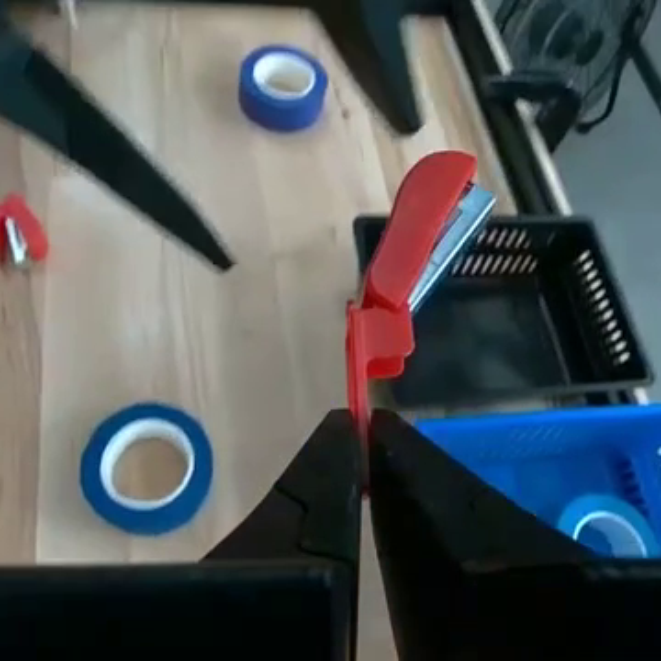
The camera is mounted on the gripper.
### Can you estimate how wide the blue tape roll at (147,421) actually is?
around 6.2cm

### distance camera the blue tape roll at (147,421)
around 29.3cm

### What's the length of the vector from the blue basket at (555,456) to the blue tape roll at (147,421)?
around 22.7cm

### If I'm looking through this camera, how far away is the black basket at (524,324)?
around 38.3cm

